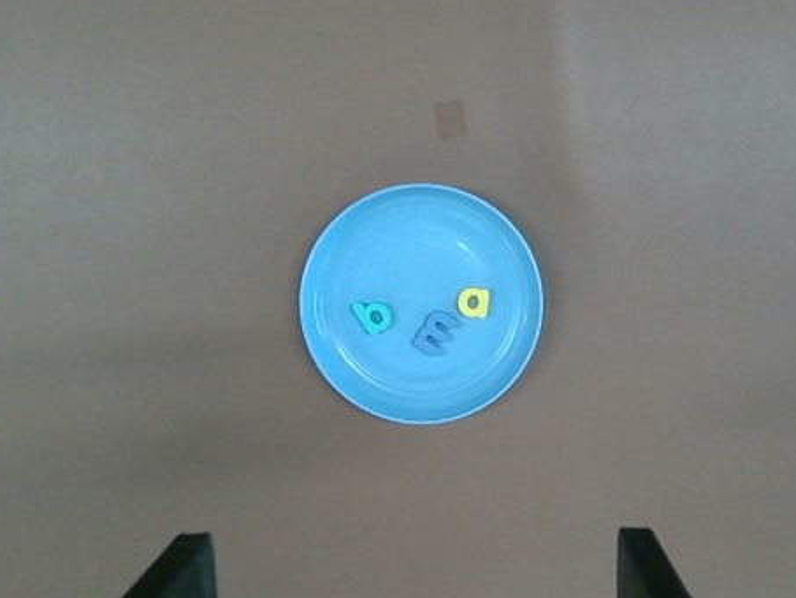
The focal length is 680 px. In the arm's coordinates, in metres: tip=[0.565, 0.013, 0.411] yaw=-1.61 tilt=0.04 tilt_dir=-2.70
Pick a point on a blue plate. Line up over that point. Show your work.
Blue plate: at (419, 282)
Spot straight below the gripper: (442, 300)
Offset right in the picture ~ -0.019 m
Offset up in the picture ~ 0.016 m
Picture right, in the arm's axes = (cos(yaw), sin(yaw)) = (cos(-1.61), sin(-1.61)) = (-0.039, -0.999)
Picture up, in the arm's axes = (-sin(yaw), cos(yaw)) = (0.999, -0.039)
Move = offset right * picture right + offset up * picture up = -0.019 * (-0.039, -0.999) + 0.016 * (0.999, -0.039) = (0.017, 0.018) m
Target = tip + move = (0.565, 0.013) + (0.017, 0.018) = (0.582, 0.031) m
Distance to move = sqrt(0.017**2 + 0.018**2) = 0.025 m
Lined up before moving (within 0.02 m)? 0.025 >= 0.02, so no
